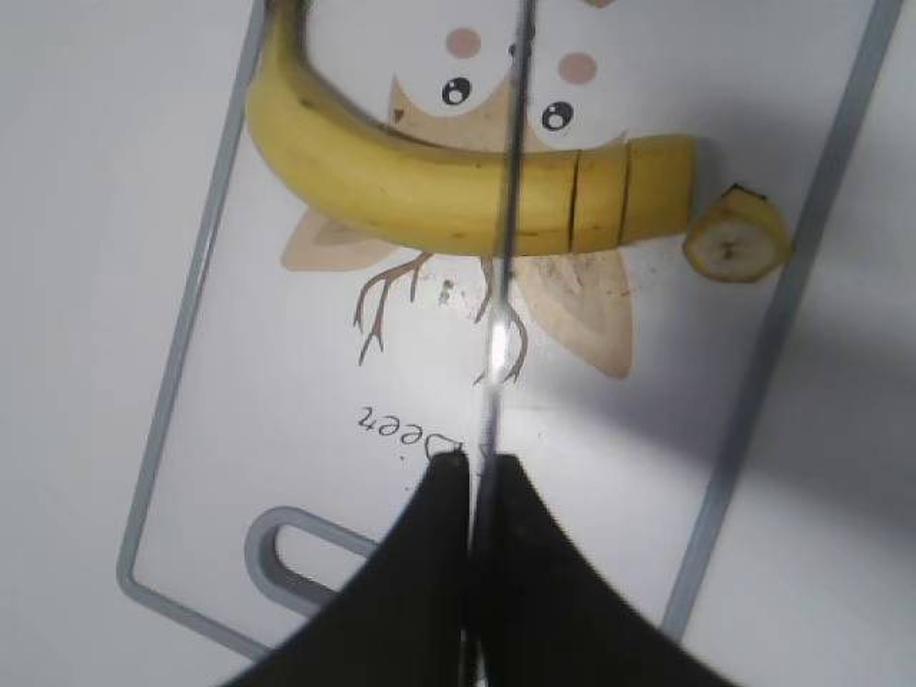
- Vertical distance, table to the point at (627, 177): 1.3 inches
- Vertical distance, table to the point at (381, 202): 1.4 inches
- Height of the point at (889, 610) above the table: 0.0 inches
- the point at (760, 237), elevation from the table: 0.9 inches
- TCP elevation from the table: 5.3 inches
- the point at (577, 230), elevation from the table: 1.2 inches
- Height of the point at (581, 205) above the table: 1.4 inches
